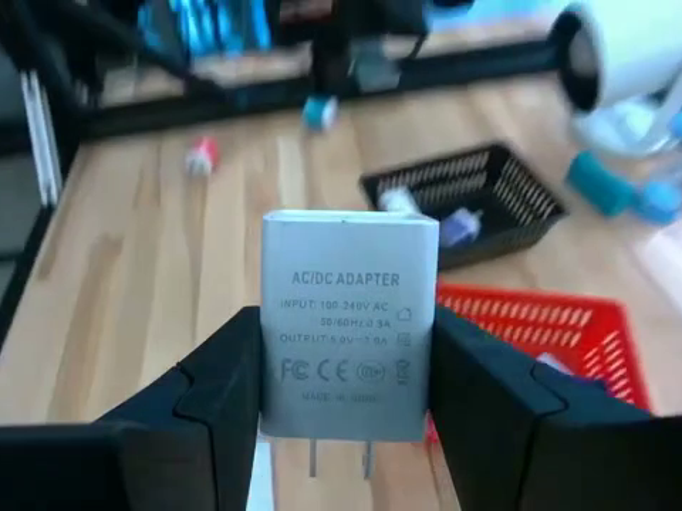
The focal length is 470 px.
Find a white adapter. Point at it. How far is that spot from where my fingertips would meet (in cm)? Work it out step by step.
Where the fingertips would meet: pixel (350, 330), depth ≈ 10.9 cm
White adapter: pixel (347, 260), depth ≈ 9.0 cm
Forward = object depth − fingertip depth = 9.0 − 10.9 = -1.9 cm
Right of the fingertips ≈ -0.2 cm
Down from the fingertips ≈ -1.7 cm
Total distance = √(forward² + right² + down²) = √((-1.9)² + (-0.2)² + (-1.7)²) = 2.6 cm
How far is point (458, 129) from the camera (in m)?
0.56
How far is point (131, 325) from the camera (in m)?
0.43
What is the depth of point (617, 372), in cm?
31.3
